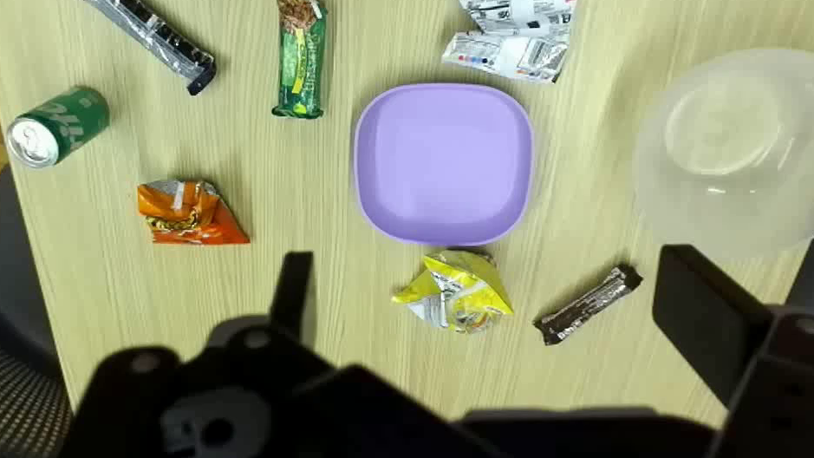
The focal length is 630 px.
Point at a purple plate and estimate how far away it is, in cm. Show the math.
Location: (444, 140)
Opposite edges: (354, 164), (530, 164)
Span in the image = 530 − 354 = 176 px
True span ≈ 18.6 cm
Depth = focal length × true span / span in the image = 630 × 18.6 / 176 = 66.6 cm
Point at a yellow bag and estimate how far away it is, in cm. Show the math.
Location: (455, 297)
Opposite edges: (439, 327), (483, 256)
Span in the image = √((483 − 439)² + (327 − 256)²) = 84 px
True span ≈ 9.5 cm
Depth = focal length × true span / span in the image = 630 × 9.5 / 84 = 71.2 cm
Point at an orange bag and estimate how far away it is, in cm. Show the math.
Location: (185, 212)
Opposite edges: (139, 212), (230, 212)
Span in the image = 230 − 139 = 91 px
True span ≈ 9.8 cm
Depth = focal length × true span / span in the image = 630 × 9.8 / 91 = 67.8 cm
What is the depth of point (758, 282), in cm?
71.0
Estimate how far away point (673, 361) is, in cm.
77.4
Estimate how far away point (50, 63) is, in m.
0.688
